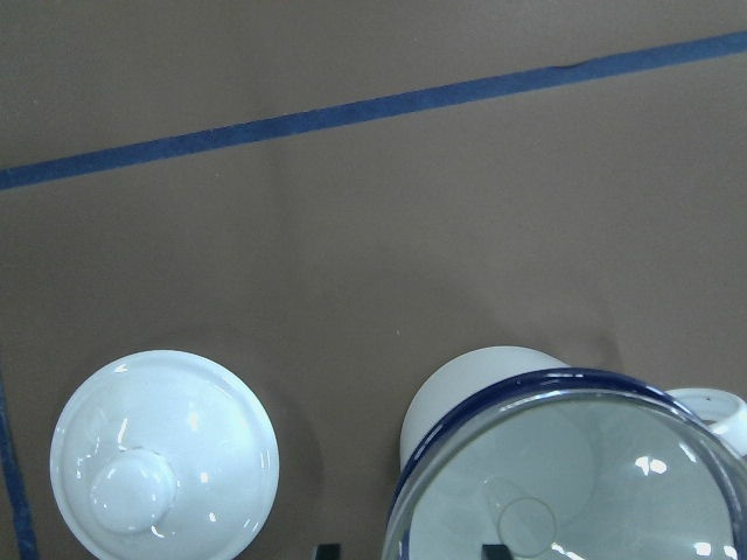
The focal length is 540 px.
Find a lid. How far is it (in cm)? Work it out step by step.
Position in the image: (165, 454)
Endpoints: (50, 455), (277, 455)
Span in the image = 277 - 50 = 227 px
Real span ≈ 10.4 cm
Distance from the camera = focal length · real span / span in the image = 540 · 10.4 / 227 = 24.7 cm
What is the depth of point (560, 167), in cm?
25.6
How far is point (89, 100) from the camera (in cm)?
26.0
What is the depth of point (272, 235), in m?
0.26
